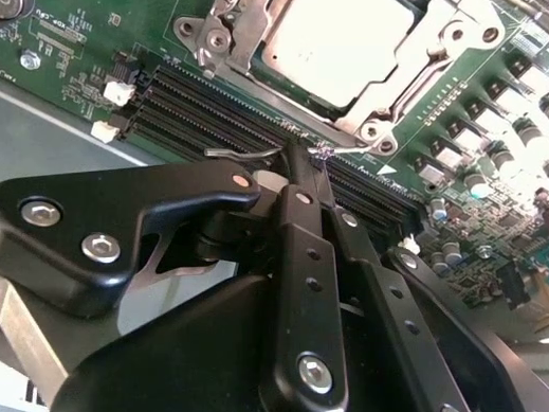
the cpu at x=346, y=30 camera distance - 5.6 inches
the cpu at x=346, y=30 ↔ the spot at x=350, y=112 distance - 1.3 inches
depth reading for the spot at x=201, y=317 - 2.9 inches
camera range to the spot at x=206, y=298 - 3.1 inches
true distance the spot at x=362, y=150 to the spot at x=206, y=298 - 4.7 inches
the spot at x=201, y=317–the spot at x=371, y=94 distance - 4.5 inches
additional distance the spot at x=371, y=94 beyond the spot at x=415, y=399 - 3.5 inches
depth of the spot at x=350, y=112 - 6.4 inches
